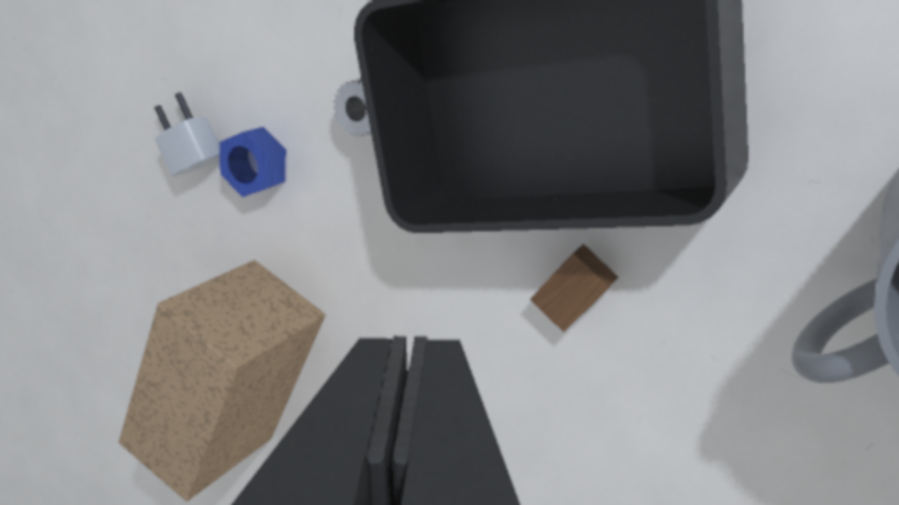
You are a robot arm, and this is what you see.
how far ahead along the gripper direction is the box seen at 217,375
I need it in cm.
24.7 cm

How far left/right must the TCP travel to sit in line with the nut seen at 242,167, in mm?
129 mm left

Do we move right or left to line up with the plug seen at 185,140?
left

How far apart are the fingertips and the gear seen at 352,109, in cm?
31.0 cm

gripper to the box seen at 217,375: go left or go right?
left

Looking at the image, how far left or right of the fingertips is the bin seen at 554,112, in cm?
3.7 cm right

